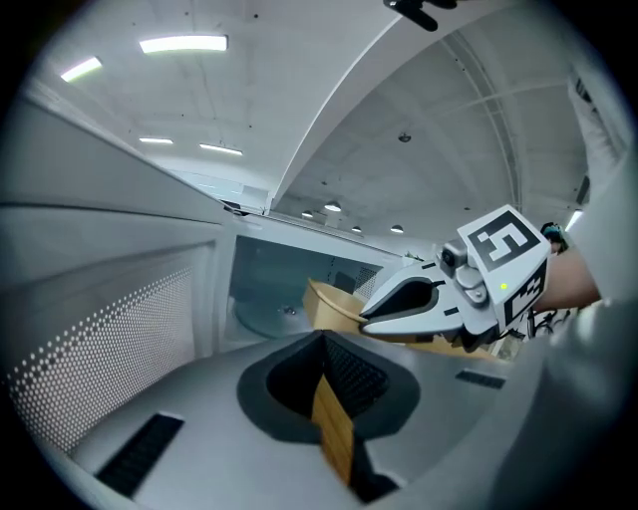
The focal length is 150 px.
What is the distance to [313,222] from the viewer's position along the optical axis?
7.503 m

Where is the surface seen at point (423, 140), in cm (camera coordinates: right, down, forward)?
(195.5, -213.4, 205.2)

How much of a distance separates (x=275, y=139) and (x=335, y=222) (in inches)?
185.62

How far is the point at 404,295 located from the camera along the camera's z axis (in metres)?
0.158

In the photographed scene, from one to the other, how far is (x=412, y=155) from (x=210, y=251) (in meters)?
3.852

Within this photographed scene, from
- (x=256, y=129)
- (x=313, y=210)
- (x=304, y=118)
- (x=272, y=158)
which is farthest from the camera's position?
(x=313, y=210)

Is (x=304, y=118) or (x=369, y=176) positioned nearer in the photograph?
(x=304, y=118)

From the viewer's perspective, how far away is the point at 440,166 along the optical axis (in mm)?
2463

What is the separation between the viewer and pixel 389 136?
2306 mm

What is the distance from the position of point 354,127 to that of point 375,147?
0.688 metres

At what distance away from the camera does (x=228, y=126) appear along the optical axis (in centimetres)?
292.3

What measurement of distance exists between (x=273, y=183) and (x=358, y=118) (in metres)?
3.540

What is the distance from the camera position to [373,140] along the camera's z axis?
8.388 ft

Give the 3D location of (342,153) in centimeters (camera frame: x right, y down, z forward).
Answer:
(59.2, -250.0, 326.6)

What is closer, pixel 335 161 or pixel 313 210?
pixel 335 161

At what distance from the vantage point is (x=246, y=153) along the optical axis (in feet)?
13.541

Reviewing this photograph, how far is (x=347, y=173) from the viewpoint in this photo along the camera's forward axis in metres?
4.077

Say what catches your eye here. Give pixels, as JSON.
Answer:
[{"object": "container", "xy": [334, 303]}]
